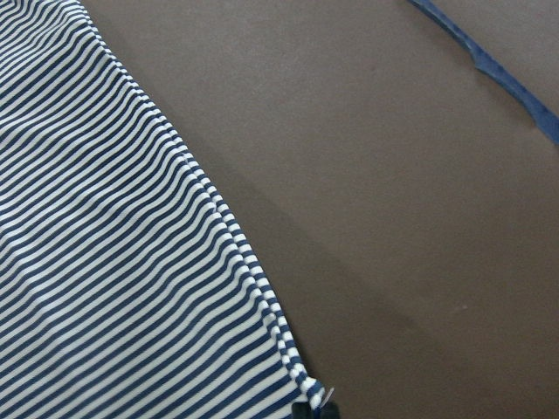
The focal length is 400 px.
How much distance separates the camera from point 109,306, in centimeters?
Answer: 20.8 centimeters
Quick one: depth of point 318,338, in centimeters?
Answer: 19.1 centimeters
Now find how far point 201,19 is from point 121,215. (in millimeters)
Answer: 128 millimeters
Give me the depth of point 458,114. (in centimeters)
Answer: 20.4 centimeters
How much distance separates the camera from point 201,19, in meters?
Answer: 0.246 meters
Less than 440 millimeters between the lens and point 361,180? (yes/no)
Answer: yes
